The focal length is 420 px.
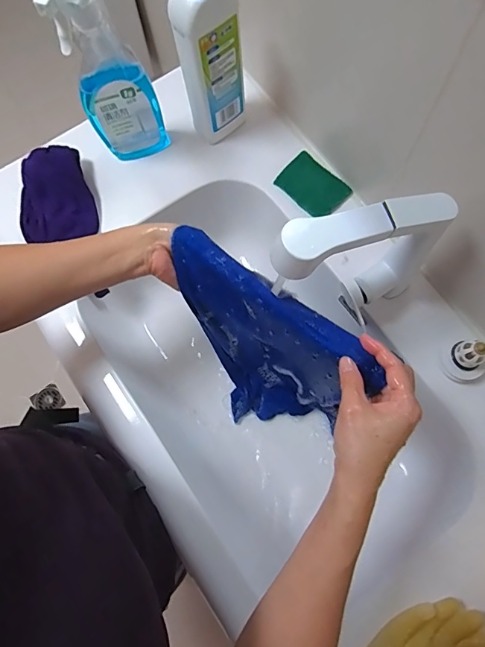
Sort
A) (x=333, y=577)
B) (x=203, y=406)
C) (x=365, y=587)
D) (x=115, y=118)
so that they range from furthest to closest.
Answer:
(x=203, y=406) > (x=115, y=118) > (x=365, y=587) > (x=333, y=577)

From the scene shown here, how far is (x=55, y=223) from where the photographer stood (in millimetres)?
608

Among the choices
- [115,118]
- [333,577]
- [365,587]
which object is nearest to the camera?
[333,577]

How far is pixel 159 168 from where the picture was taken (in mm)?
665

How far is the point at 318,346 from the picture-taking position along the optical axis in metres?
0.426

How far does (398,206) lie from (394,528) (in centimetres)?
43.2

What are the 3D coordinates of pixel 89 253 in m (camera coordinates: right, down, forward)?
(-0.168, -0.076, 0.473)

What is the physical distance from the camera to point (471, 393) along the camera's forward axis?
56.2 centimetres

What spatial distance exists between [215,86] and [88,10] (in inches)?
6.71

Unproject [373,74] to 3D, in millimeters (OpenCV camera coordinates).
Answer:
(204, -385, 652)

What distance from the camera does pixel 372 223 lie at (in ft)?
1.255

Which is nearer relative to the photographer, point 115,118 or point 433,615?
point 433,615

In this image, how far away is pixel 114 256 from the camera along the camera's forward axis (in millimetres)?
481

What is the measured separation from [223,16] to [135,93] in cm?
14.5

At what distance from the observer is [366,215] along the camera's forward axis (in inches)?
15.10

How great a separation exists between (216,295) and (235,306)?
0.027 m

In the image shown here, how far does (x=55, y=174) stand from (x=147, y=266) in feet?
0.790

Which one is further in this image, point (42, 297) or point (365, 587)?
point (365, 587)

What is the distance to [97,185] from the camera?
66.0 cm

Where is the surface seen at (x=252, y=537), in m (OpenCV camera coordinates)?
(0.015, 0.314, 0.607)

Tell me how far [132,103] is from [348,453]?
52.1 centimetres

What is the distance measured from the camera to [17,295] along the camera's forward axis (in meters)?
0.435

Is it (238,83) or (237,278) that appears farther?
(238,83)
